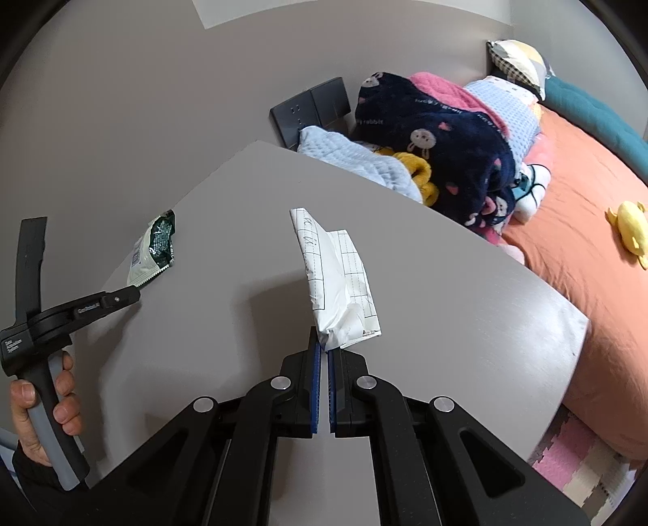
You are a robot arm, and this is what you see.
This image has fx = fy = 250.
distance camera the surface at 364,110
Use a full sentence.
The estimated depth of the surface at 364,110 from the camera is 0.382m.

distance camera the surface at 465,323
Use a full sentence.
The estimated depth of the surface at 465,323 from the camera is 0.158m.

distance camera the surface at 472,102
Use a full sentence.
The estimated depth of the surface at 472,102 from the camera is 0.335m.

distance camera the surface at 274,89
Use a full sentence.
The estimated depth of the surface at 274,89 from the camera is 0.325m.

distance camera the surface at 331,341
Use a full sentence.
The estimated depth of the surface at 331,341 from the camera is 0.109m.

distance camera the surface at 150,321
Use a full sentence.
The estimated depth of the surface at 150,321 from the camera is 0.226m.

